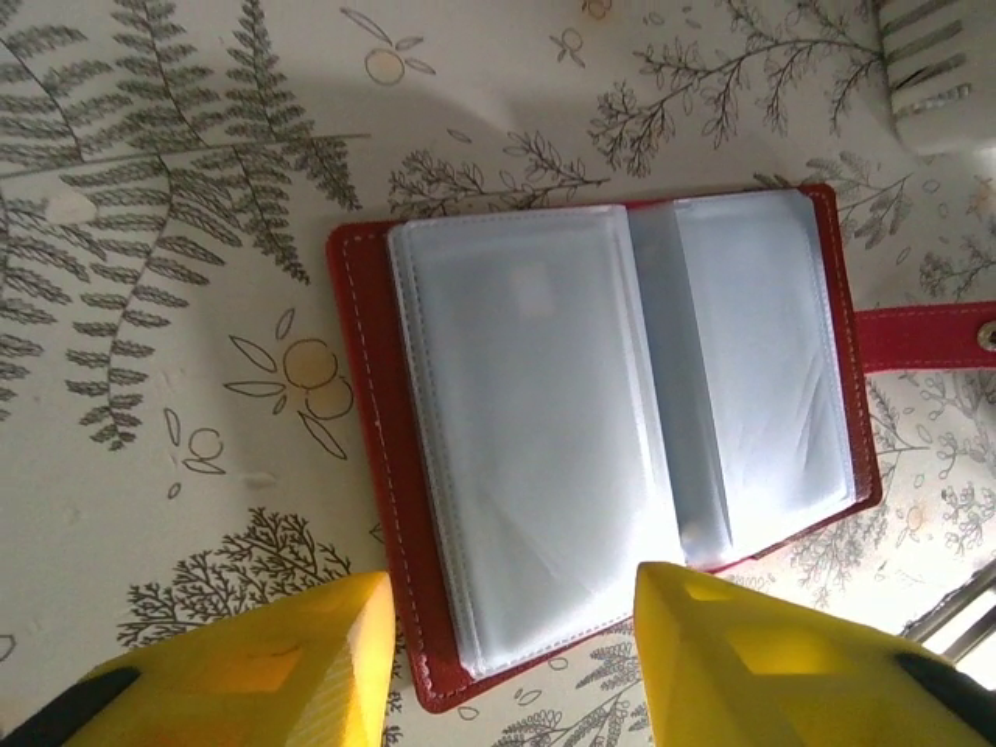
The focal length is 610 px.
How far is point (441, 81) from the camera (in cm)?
13.7
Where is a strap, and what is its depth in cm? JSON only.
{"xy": [945, 335], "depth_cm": 19.1}
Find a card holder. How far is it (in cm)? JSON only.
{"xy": [520, 307], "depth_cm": 13.0}
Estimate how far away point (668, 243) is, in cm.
15.3
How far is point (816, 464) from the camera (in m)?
0.177
